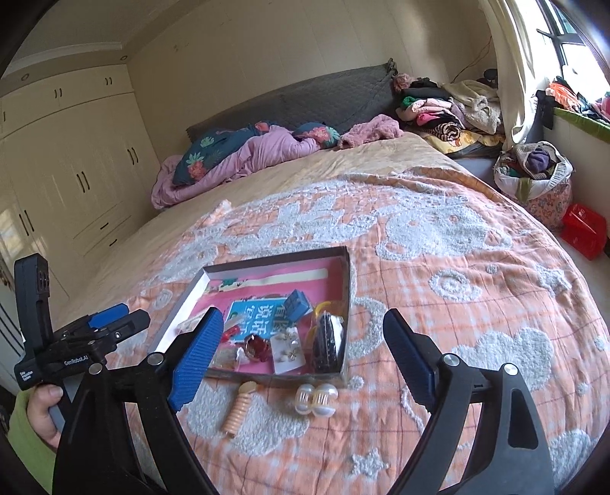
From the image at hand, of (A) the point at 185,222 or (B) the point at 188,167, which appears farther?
(B) the point at 188,167

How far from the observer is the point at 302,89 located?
1722 millimetres

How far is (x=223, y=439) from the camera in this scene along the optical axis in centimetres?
19.3

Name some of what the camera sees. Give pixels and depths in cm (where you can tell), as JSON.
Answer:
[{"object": "spiral hair tie", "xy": [238, 411]}, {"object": "laundry basket", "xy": [534, 175]}, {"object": "earring card", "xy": [290, 352], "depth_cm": 26.7}, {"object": "pearly clip", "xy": [316, 397], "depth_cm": 19.5}, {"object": "orange blanket", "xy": [458, 305], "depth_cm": 24.7}]

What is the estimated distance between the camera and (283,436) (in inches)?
7.51

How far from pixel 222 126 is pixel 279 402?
7.862 ft

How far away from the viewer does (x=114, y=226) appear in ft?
6.127

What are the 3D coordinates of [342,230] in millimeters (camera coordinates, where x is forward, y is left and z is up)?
(503, -85, 42)

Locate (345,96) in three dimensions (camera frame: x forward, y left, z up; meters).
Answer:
(1.662, -0.365, 1.306)

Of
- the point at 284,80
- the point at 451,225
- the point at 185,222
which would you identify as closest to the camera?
the point at 451,225

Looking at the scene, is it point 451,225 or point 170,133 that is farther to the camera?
point 170,133

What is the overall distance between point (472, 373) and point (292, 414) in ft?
0.720

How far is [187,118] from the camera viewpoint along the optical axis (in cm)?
213.3

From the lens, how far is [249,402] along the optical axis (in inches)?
9.18

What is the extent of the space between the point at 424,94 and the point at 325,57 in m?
1.014

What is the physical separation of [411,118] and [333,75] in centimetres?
86.0

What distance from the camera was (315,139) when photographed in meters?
1.459

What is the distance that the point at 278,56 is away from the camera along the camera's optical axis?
5.462 feet
